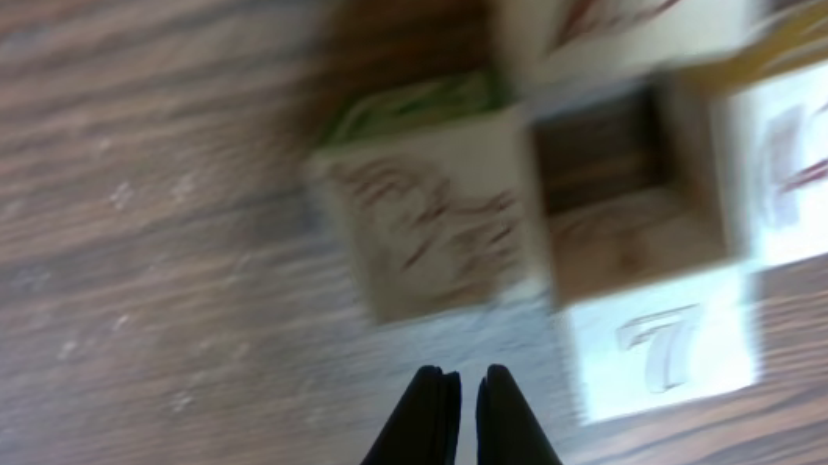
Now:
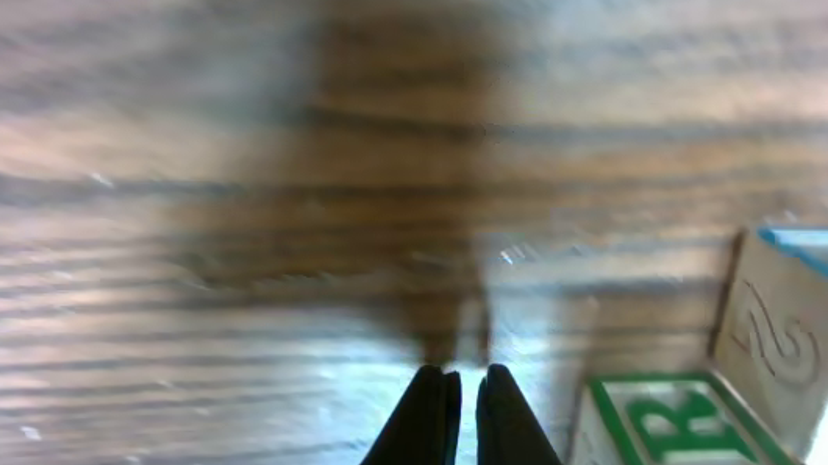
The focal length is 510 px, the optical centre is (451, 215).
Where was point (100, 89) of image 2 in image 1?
out of view
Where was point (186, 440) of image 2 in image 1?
[12, 245]
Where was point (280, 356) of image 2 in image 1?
[49, 135]
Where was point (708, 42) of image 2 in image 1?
out of view
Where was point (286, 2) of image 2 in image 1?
out of view
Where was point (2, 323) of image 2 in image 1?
out of view
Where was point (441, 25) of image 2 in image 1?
out of view
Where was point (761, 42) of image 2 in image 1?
out of view
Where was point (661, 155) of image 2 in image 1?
out of view
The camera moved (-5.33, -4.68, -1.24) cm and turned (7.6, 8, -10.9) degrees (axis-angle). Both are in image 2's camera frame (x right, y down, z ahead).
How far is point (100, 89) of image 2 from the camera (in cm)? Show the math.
Match in image 1: out of view, so can't triangulate
Depth ≈ 8.1 cm
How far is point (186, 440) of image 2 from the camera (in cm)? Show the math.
Match in image 1: (12, 245)
Lens distortion: small
Corrected for the turn = (12, 245) rotated by (-7.6, -8, 10.9) degrees = (-137, 218)
Parallax in x = -137 - 186 = -323 px
Pixels from centre = -137 - 451 = -588 px
Depth = (focal length * move right - pixels from centre * move ahead) / parallax = (510 * (-5.33) - (-588) * (-1.24)) / (-323) = (-2718.3 - 729.12) / (-323) = -3447.42 / (-323) = 10.7 cm
